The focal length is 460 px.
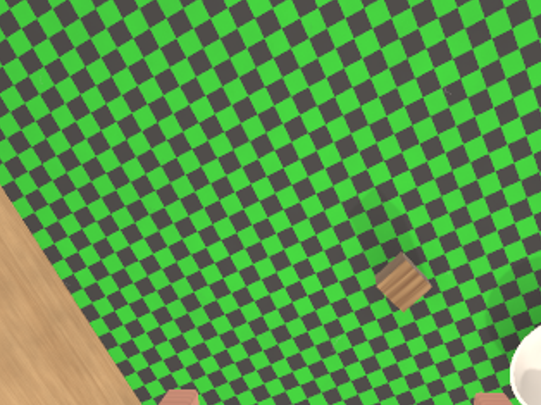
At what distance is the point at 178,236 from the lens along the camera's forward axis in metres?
0.381

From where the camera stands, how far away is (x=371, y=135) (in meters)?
0.347

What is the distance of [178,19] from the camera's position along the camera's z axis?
1.189ft

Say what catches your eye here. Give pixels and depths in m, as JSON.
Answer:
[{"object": "cube", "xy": [402, 281], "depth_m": 0.325}]

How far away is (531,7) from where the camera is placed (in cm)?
32.0

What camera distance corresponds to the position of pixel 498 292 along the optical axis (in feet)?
1.118

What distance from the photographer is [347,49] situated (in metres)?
0.344

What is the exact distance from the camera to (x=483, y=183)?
1.101 ft
